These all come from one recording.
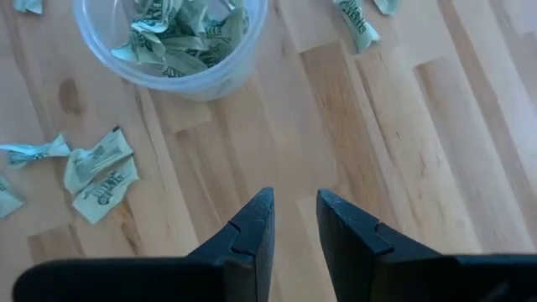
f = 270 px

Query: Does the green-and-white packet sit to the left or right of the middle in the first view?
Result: left
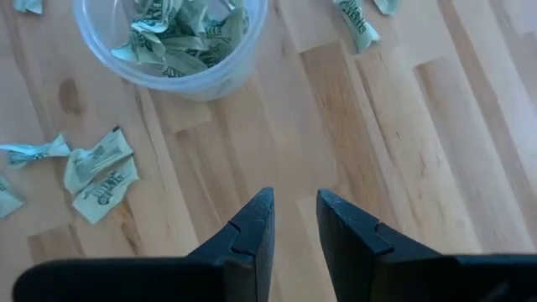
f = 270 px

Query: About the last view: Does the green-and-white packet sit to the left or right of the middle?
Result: left
